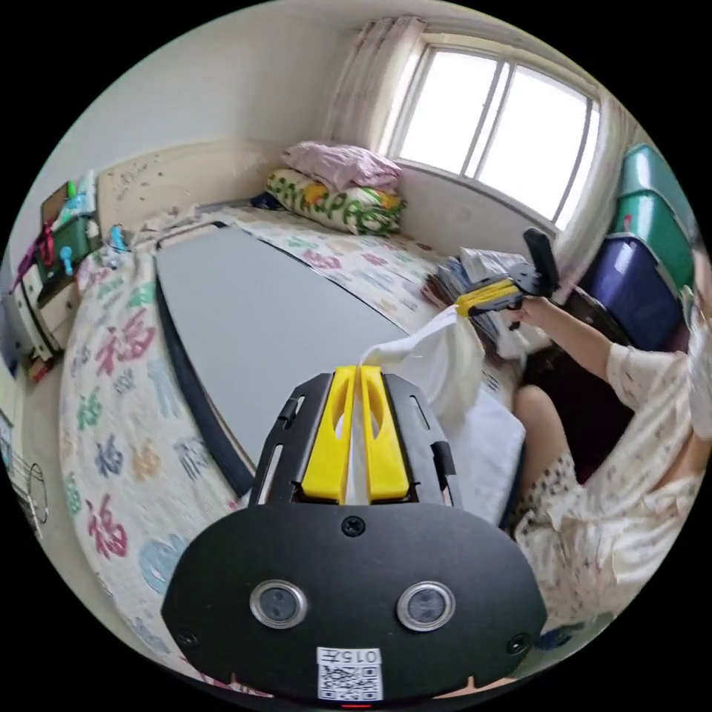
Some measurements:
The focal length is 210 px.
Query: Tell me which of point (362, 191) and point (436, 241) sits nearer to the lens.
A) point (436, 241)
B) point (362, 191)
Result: B
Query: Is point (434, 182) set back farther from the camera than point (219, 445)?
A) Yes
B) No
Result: A
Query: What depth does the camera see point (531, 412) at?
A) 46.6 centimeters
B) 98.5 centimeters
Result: A
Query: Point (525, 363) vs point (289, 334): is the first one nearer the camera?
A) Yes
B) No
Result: B
